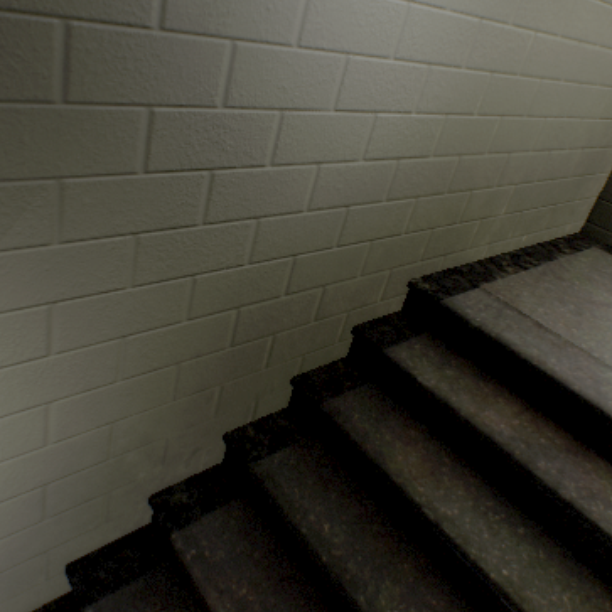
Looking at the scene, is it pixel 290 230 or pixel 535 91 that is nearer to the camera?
pixel 290 230

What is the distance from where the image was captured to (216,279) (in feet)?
5.39

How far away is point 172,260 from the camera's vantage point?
58.4 inches

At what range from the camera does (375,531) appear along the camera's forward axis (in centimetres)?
198

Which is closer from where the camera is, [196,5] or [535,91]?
[196,5]

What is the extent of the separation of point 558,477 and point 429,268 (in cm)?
100

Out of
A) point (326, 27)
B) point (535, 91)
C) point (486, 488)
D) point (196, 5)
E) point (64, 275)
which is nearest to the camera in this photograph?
point (196, 5)

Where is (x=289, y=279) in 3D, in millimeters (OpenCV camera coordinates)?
(-67, -105, 1883)

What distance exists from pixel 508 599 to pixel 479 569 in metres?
0.10

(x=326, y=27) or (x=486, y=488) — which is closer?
(x=326, y=27)

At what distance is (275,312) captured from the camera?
1941 millimetres

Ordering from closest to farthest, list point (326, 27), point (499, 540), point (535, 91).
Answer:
point (326, 27), point (499, 540), point (535, 91)

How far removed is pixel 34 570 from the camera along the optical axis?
1853 mm

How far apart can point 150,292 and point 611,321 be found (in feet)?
7.06

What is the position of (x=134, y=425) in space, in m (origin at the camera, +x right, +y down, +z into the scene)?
(-0.57, 0.38, 1.77)

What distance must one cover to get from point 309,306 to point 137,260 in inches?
31.8

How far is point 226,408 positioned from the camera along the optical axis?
81.7 inches

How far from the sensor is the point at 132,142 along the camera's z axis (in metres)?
1.20

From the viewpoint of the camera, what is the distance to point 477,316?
2341mm

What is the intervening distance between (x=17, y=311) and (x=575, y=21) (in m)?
2.35

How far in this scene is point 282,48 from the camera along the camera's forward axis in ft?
4.34

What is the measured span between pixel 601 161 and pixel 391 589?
2681 millimetres

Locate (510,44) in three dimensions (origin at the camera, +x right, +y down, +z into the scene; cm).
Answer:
(76, -99, 198)
